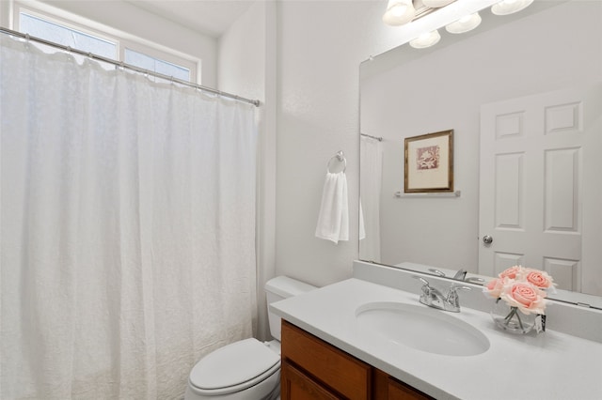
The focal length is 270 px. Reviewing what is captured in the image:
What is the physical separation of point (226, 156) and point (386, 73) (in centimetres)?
106

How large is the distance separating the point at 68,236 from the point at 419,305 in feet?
5.12

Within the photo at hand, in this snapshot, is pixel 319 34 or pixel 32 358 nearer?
pixel 32 358

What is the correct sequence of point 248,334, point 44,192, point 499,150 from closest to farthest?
point 499,150 → point 44,192 → point 248,334

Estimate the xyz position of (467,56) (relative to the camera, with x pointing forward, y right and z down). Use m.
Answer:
(1.08, 0.66, -0.57)

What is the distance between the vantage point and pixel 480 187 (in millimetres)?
1059

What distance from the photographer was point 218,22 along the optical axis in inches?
84.8

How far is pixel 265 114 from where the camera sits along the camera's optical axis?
6.17 feet

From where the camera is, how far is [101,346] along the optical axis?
133cm

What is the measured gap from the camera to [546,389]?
23.4 inches

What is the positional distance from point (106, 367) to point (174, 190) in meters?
0.95

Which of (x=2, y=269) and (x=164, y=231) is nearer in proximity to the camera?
(x=2, y=269)

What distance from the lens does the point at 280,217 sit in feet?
6.30

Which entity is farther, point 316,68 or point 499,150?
point 316,68

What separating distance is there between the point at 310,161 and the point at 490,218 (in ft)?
3.23

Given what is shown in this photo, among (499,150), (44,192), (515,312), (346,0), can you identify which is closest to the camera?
(515,312)

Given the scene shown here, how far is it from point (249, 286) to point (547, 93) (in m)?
1.80

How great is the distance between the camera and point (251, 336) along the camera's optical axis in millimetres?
1891

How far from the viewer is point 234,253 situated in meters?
1.80

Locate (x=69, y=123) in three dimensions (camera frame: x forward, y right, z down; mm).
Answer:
(1260, -1079, -357)

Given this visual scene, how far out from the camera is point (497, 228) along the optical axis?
1.02 metres

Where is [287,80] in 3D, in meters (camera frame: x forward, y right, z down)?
(1.84, -0.09, -0.82)

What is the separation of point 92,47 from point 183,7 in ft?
2.28
